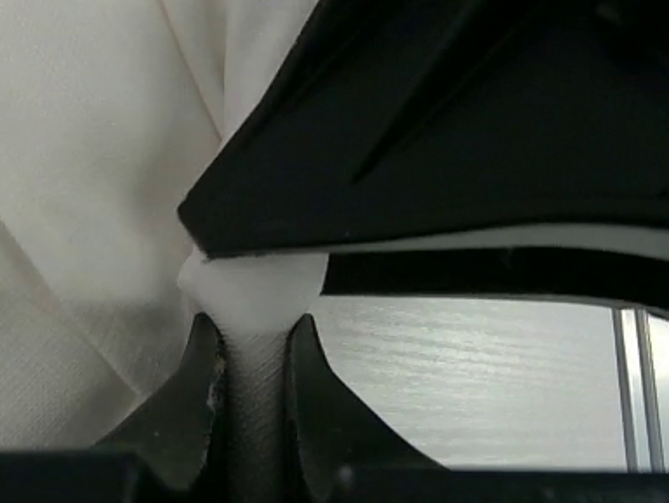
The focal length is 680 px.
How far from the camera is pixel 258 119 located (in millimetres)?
122

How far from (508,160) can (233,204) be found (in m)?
0.048

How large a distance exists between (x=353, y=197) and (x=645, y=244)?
42 millimetres

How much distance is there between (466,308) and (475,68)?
4.81 inches

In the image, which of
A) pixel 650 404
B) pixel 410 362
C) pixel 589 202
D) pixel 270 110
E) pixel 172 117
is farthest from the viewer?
pixel 650 404

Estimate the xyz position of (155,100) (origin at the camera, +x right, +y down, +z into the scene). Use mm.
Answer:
(-42, -36, 156)

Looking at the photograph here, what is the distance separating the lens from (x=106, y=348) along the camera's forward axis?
0.141m

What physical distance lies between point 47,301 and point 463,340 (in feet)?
0.418

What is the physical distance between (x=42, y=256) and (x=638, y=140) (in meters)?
0.108

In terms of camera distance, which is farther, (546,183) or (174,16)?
(174,16)

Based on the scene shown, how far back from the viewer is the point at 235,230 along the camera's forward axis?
0.120 m

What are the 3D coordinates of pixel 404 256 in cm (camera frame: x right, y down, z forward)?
(1.5, 0.1, 15.8)

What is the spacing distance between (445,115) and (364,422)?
4.8 cm

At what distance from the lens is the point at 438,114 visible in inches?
4.22

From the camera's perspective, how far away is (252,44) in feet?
0.542

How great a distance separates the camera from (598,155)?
94 mm

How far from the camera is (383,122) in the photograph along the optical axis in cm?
10.8

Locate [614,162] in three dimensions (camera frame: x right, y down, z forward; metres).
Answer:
(0.037, -0.012, 0.093)

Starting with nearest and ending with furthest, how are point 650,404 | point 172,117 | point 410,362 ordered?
1. point 172,117
2. point 410,362
3. point 650,404

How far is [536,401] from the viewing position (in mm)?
231

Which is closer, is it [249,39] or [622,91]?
[622,91]

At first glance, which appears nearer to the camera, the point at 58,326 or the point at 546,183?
the point at 546,183

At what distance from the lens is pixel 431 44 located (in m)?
0.110
